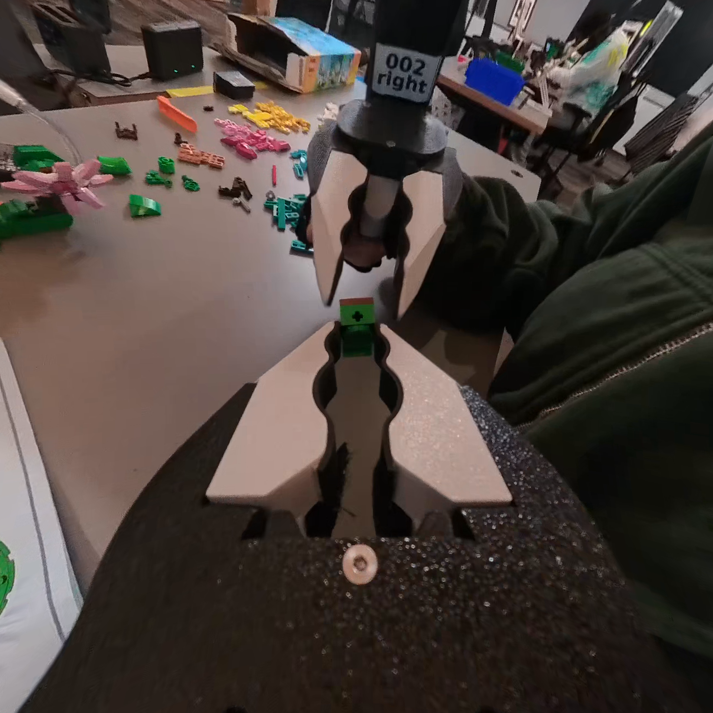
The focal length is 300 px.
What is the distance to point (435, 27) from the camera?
6.29 inches

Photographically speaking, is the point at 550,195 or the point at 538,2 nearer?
the point at 550,195

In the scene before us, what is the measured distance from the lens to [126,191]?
0.304m

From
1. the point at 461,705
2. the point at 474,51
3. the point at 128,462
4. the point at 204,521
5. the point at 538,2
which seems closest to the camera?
the point at 461,705

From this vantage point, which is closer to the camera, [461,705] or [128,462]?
[461,705]

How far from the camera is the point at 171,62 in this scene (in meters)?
0.472

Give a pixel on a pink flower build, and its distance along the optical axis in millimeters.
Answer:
[69, 185], 221 millimeters

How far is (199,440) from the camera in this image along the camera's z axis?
7.6cm

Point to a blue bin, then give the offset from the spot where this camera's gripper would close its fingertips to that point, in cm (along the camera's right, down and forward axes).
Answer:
(494, 82), offset (70.1, -137.9, 137.2)

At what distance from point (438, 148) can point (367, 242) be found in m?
0.075

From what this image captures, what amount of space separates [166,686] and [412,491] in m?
0.049

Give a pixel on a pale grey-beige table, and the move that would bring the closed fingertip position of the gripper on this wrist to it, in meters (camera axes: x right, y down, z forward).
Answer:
(162, 293), offset (-0.160, -0.037, 0.095)

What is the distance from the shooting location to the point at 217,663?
0.040 meters

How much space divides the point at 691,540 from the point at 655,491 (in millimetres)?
19

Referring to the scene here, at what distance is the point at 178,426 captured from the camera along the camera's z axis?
0.632 feet

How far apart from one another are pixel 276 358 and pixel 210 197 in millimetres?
227

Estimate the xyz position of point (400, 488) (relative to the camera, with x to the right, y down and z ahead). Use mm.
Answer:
(10, 31, 71)

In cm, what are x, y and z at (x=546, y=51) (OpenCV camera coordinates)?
(150.6, -242.4, 237.7)

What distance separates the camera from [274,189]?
38.6 centimetres

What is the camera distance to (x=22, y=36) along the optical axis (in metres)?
0.374
